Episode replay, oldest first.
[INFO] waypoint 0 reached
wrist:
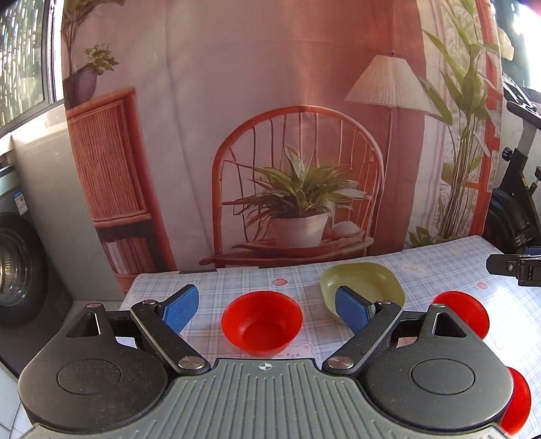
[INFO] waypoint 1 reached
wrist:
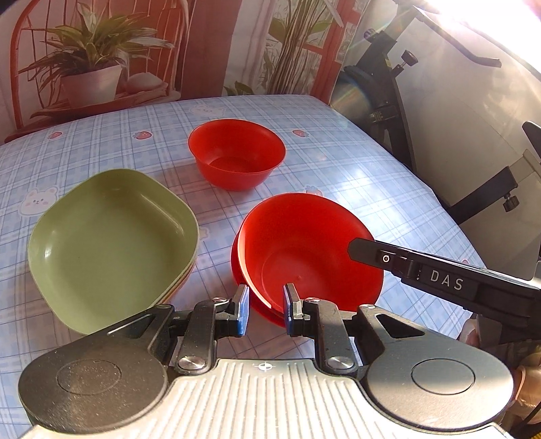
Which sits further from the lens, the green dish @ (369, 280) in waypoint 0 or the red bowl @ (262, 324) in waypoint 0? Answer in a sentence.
That would be the green dish.
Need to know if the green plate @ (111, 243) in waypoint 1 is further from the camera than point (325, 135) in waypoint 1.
No
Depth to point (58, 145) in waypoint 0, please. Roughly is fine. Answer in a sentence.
The depth is 69 centimetres.
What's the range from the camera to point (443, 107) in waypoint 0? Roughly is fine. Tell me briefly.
Around 45 centimetres.
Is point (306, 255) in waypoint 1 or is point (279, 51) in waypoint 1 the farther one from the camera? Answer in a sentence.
I'd go with point (279, 51) in waypoint 1.
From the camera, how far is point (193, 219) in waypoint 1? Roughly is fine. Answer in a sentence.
Point (193, 219) in waypoint 1 sits about 19 centimetres away.
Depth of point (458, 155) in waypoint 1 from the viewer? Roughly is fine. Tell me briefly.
About 68 centimetres.
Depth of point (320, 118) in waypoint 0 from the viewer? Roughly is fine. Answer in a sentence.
The camera is 46 centimetres from point (320, 118) in waypoint 0.
